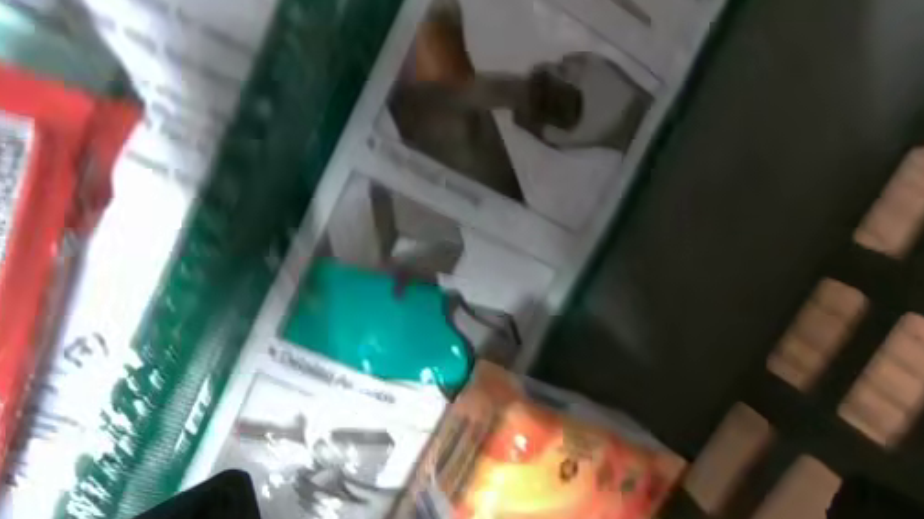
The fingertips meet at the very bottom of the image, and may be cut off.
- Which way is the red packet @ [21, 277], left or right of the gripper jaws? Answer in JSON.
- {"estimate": "left"}
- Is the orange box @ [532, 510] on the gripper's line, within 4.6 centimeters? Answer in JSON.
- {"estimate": true}
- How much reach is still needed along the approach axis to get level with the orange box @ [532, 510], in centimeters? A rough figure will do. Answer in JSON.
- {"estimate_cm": 2}
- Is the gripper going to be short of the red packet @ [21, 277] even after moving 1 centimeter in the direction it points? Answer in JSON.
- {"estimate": true}
